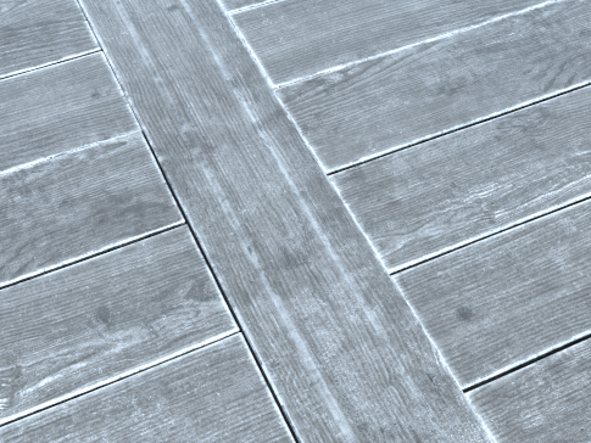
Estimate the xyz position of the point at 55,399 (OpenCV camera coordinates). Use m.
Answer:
(-0.28, 0.20, 1.28)

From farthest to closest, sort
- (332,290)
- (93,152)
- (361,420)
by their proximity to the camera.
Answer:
(93,152) > (332,290) > (361,420)

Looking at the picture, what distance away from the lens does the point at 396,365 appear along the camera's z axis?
52.7 inches

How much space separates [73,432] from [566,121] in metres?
0.83

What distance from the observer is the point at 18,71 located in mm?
1564

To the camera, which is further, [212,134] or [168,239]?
[212,134]

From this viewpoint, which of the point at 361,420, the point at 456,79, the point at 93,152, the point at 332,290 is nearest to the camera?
the point at 361,420

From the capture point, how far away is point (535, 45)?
5.53 ft

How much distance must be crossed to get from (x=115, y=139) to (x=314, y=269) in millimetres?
343

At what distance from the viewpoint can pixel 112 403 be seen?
1.28m

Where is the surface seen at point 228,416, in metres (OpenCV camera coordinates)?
(-0.08, 0.22, 1.29)

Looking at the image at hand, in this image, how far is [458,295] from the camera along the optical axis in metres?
1.41

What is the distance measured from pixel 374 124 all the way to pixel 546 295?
0.34 m

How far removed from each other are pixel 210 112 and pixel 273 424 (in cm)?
47

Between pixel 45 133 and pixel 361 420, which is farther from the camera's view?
pixel 45 133

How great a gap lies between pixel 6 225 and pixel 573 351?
2.40 feet

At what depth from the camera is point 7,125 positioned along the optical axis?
4.93 ft

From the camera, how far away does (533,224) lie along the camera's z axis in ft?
4.88

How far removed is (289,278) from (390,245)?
0.15 m

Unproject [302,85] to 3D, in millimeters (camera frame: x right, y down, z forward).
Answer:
(11, -201, 1593)

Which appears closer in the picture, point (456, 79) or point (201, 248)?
point (201, 248)

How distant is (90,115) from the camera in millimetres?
1527

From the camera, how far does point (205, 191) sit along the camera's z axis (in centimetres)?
147
